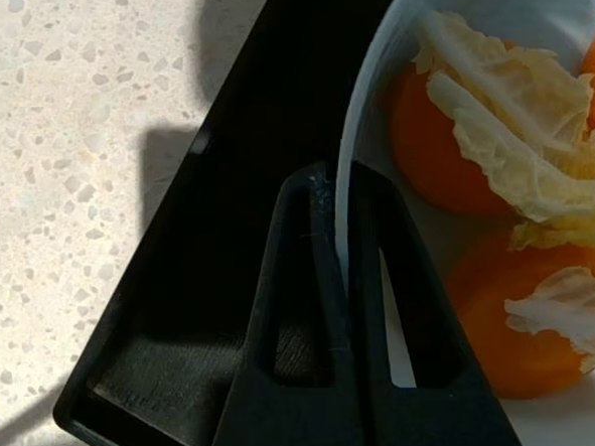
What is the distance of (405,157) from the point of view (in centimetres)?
14.3

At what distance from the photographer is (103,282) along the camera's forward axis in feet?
0.61

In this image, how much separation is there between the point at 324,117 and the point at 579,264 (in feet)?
0.22

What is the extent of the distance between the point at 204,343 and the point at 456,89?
0.318ft

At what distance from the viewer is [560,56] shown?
0.477 feet

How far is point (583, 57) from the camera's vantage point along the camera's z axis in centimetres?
14.6

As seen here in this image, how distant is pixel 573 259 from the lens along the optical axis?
5.29 inches

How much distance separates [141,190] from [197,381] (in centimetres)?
5.5

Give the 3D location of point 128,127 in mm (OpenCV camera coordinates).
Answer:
(-46, -26, 174)

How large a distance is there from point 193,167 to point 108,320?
0.05 meters

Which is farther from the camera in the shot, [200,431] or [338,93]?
[200,431]

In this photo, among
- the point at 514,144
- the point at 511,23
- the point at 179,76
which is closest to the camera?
the point at 514,144

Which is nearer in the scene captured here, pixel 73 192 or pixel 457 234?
pixel 457 234

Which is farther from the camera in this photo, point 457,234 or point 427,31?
point 457,234

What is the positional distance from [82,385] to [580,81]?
0.14 m

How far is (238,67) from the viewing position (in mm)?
153

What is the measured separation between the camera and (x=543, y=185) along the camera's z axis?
0.12 meters

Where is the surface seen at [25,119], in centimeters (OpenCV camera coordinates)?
(-7.5, -2.9, 17.8)

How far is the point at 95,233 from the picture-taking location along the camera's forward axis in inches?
7.17

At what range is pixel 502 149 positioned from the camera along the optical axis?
0.12 meters

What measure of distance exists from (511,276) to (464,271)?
10 millimetres

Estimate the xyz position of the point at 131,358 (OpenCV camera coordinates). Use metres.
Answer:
(-0.047, 0.038, 0.182)

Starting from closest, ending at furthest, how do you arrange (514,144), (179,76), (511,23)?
(514,144) → (511,23) → (179,76)
